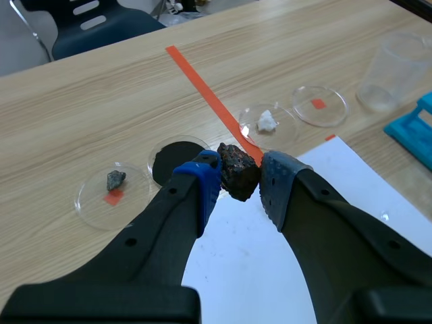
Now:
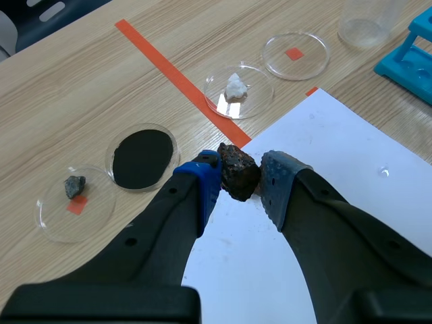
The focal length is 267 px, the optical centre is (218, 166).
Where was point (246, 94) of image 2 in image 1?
[274, 129]
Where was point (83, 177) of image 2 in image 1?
[124, 173]
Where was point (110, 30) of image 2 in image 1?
[160, 52]
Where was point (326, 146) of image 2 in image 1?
[338, 185]
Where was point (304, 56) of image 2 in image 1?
[326, 107]
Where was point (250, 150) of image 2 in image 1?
hidden
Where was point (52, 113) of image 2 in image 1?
[100, 113]
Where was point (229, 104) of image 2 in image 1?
[259, 135]
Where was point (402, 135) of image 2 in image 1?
[402, 187]
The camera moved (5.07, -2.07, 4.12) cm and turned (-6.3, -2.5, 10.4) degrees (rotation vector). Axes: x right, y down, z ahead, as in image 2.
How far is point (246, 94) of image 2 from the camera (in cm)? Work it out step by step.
Match in image 1: (274, 129)
Lens distortion: small
Without the rotation = (274, 129) rotated by (6.3, 2.5, -10.4) degrees = (277, 87)
Parallax in x = 277 - 246 = 31 px
Pixels from centre = 277 - 218 = 59 px
Depth = (focal length * move right - pixels from centre * move ahead) / parallax = (267 * 5.07 - 59 * 4.12) / 31 = (1353.69 - 243.08) / 31 = 1110.61 / 31 = 35.8 cm
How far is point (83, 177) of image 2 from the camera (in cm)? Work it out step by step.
Match in image 1: (124, 173)
Lens distortion: small
Without the rotation = (124, 173) rotated by (6.3, 2.5, -10.4) degrees = (137, 159)
Parallax in x = 137 - 83 = 54 px
Pixels from centre = 137 - 218 = -81 px
Depth = (focal length * move right - pixels from centre * move ahead) / parallax = (267 * 5.07 - (-81) * 4.12) / 54 = (1353.69 - (-333.72)) / 54 = 1687.41 / 54 = 31.2 cm
